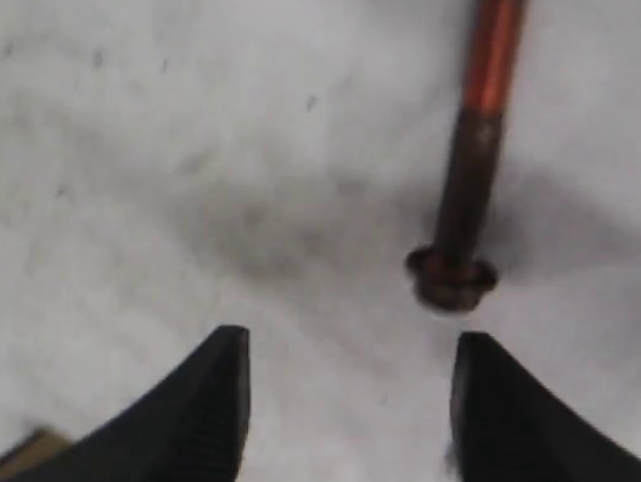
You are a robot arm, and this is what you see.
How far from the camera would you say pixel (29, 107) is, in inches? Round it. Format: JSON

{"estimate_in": 7}

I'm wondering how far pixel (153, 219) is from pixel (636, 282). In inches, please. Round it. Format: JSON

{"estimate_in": 5}

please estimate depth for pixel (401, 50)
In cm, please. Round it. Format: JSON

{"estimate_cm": 13}

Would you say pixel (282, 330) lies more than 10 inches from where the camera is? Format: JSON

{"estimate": false}

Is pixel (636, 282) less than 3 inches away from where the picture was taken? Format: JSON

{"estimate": false}

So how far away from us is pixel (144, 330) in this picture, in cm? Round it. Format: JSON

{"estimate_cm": 22}

